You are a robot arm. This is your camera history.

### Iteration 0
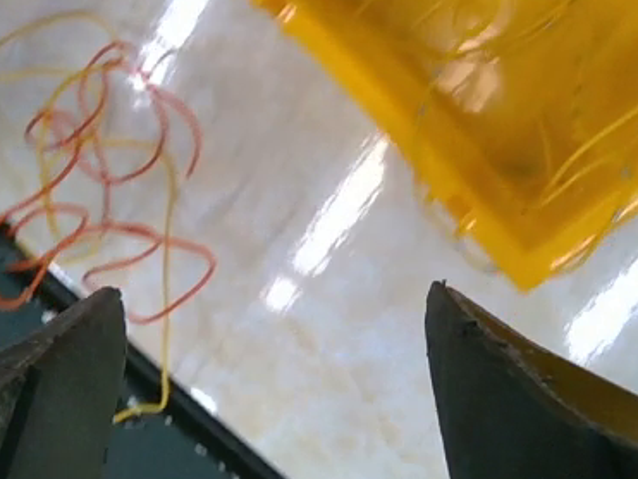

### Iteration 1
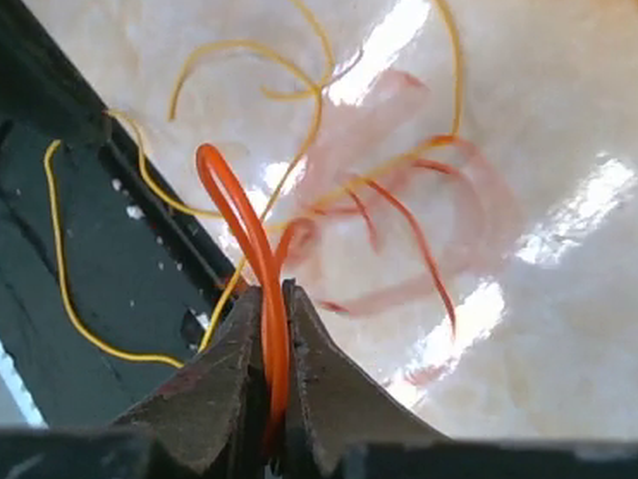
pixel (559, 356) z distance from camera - 23.4 cm
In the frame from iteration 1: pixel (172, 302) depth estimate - 30.8 cm
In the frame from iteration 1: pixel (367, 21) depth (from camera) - 26.8 cm
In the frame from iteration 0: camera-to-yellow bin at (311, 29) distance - 21.5 cm
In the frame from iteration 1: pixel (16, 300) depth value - 35.1 cm
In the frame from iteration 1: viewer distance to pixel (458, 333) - 25.1 cm
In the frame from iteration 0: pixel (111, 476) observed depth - 36.8 cm
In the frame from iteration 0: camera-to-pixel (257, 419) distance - 34.2 cm
